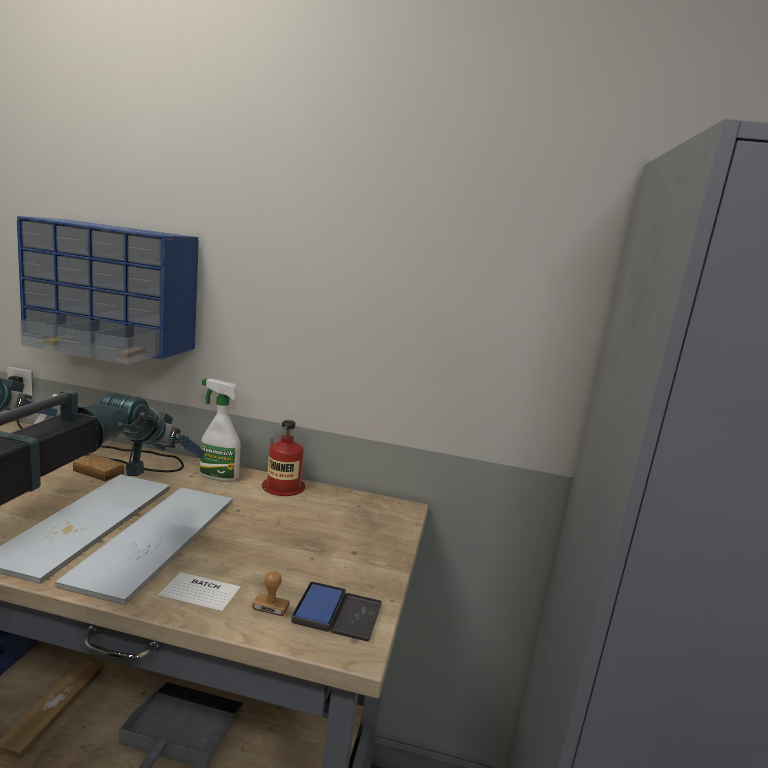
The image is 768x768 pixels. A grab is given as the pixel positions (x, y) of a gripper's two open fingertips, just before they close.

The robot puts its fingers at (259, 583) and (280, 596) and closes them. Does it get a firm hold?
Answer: Yes

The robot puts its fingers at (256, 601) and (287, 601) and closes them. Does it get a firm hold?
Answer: No

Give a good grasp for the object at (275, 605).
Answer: [[253, 591], [289, 584]]

